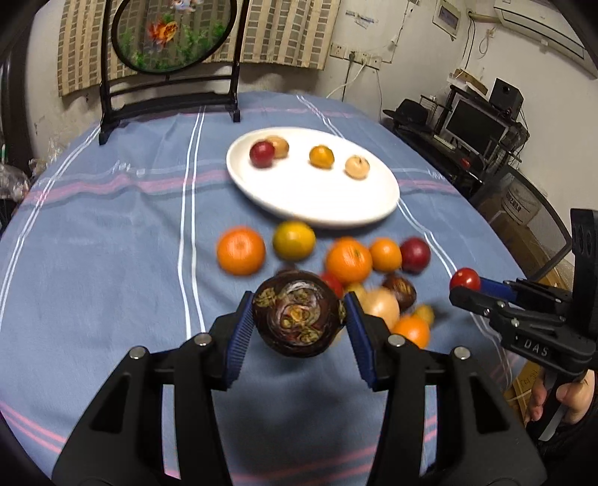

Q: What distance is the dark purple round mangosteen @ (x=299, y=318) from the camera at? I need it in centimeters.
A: 10.5
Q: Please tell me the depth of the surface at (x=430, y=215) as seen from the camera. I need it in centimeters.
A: 34.0
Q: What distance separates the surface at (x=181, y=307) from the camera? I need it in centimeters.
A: 17.2
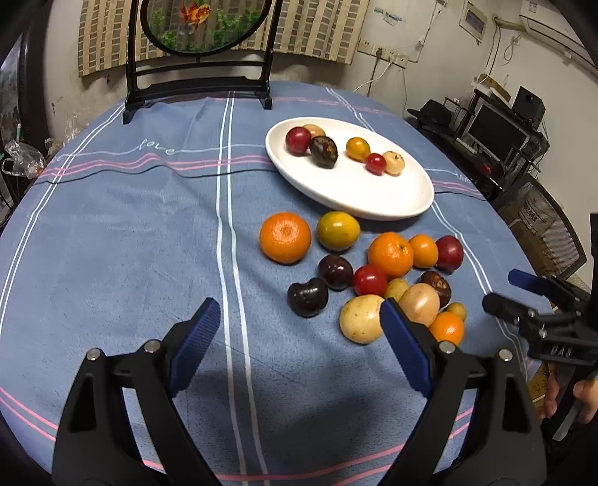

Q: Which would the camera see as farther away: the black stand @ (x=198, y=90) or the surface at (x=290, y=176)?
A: black stand @ (x=198, y=90)
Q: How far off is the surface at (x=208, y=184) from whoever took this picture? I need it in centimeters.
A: 26.1
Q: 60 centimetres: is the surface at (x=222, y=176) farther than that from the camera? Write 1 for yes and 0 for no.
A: 0
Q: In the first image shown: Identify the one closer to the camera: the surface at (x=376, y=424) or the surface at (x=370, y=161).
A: surface at (x=376, y=424)
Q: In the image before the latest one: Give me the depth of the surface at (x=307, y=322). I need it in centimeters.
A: 10.5
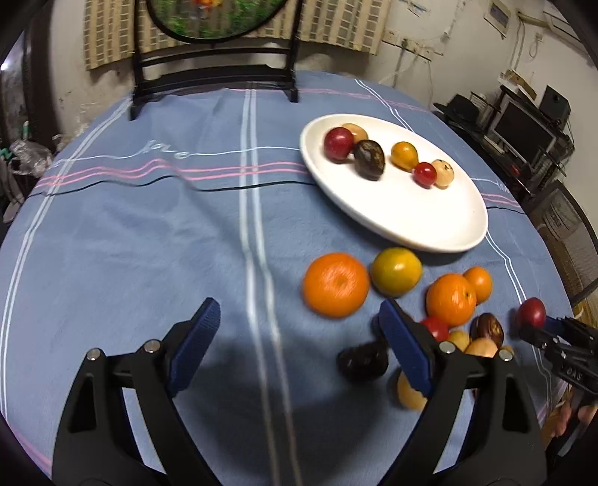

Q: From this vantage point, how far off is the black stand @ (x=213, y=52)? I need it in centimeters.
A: 33.4
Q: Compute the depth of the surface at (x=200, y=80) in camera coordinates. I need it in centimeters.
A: 37.6
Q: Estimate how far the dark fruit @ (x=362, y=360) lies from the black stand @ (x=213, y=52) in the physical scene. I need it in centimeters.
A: 54.5
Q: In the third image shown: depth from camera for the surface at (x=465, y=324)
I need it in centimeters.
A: 15.9
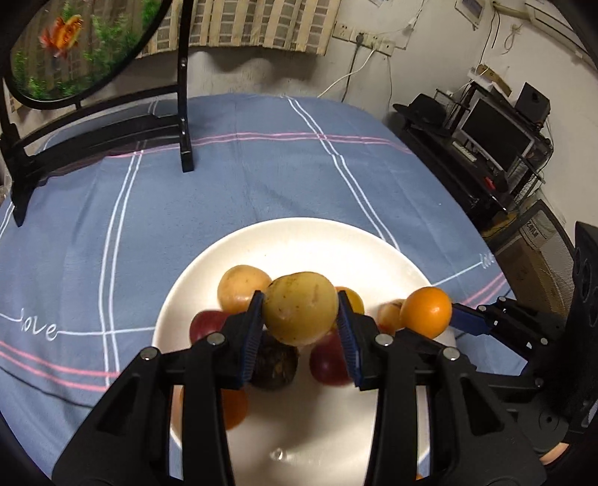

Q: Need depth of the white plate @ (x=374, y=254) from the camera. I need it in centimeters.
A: 22.1
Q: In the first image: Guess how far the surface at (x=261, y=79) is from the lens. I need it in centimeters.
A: 98.1
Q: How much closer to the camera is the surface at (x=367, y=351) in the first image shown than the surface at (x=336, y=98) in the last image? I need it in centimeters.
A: 86.1
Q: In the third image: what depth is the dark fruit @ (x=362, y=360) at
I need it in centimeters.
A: 12.0
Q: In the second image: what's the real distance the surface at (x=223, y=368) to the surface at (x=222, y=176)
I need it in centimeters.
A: 22.2
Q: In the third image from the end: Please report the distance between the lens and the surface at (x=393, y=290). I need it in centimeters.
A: 18.3
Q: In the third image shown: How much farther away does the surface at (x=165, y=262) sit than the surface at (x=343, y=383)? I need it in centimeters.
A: 3.4
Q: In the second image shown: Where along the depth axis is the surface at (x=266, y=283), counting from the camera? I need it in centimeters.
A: 18.4
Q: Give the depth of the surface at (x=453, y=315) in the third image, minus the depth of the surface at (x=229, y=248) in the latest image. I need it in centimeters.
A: -4.6
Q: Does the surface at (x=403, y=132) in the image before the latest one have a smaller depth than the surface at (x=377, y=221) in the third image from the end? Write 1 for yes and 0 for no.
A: 0
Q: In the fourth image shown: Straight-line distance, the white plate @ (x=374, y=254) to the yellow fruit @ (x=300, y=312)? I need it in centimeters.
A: 14.5
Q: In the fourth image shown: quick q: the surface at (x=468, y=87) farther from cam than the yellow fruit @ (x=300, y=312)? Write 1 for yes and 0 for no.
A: 1
